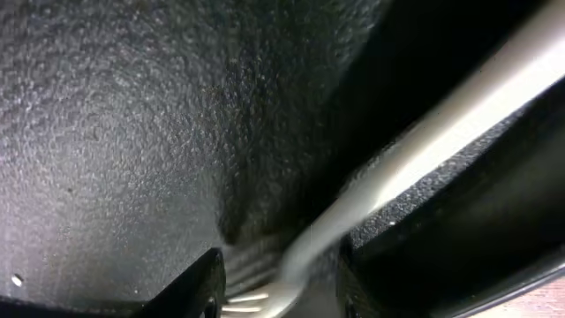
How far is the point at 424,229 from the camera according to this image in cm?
8.3

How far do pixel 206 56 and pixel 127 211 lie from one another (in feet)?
0.198

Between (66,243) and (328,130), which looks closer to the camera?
(328,130)

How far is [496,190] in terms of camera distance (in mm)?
72

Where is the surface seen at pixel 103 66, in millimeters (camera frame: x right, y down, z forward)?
(-40, -21, 64)

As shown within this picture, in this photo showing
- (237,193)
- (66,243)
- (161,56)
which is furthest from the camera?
(66,243)

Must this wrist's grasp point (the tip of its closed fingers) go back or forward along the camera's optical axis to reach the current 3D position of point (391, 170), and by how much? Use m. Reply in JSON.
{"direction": "back", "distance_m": 0.024}

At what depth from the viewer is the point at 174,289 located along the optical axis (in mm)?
65

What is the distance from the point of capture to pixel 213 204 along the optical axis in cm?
8.8

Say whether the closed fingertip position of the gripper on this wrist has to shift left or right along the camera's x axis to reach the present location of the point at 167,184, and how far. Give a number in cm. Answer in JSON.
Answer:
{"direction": "left", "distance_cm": 3.3}

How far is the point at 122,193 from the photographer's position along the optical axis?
88 millimetres

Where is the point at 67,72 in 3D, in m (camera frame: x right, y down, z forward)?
(-0.050, -0.020, 0.067)

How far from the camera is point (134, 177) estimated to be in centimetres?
8.4

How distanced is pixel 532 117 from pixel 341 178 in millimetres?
45

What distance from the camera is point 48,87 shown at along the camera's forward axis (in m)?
0.069

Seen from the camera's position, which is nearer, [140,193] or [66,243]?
[140,193]

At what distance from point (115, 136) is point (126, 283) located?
79 mm

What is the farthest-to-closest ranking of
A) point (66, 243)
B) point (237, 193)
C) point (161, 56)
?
point (66, 243)
point (237, 193)
point (161, 56)

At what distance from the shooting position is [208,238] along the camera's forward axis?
0.098 meters

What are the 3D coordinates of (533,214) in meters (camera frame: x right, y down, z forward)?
(0.059, 0.013, 0.066)

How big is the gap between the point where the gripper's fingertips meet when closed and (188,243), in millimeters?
33

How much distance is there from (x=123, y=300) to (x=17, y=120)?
0.318 ft

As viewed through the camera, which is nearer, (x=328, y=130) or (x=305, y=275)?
(x=328, y=130)

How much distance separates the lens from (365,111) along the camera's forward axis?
0.065m

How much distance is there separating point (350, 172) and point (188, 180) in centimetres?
4.6

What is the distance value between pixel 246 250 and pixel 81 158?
0.189 ft

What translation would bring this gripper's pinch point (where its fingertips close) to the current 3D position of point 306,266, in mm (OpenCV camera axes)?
(9, 1, 1)
